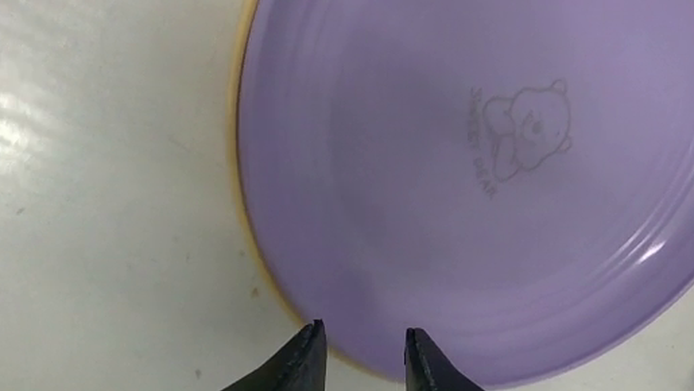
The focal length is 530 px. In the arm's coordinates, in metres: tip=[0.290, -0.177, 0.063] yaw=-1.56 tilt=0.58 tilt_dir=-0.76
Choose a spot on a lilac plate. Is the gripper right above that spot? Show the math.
Lilac plate: at (504, 144)
Going straight down, the gripper lands at: (325, 283)
Gap right in the image ~ 0.071 m
Gap up in the image ~ 0.039 m
Image right, in the arm's axes = (cos(yaw), sin(yaw)) = (cos(-1.56), sin(-1.56)) = (0.011, -1.000)
Image up, in the arm's axes = (-sin(yaw), cos(yaw)) = (1.000, 0.011)
Move = gap right * image right + gap up * image up = 0.071 * (0.011, -1.000) + 0.039 * (1.000, 0.011) = (0.040, -0.071) m
Target = tip + move = (0.290, -0.177) + (0.040, -0.071) = (0.330, -0.248) m
Distance to move = sqrt(0.040**2 + (-0.071)**2) = 0.081 m
Lined up (within 0.02 m)? 0.081 >= 0.02, so no
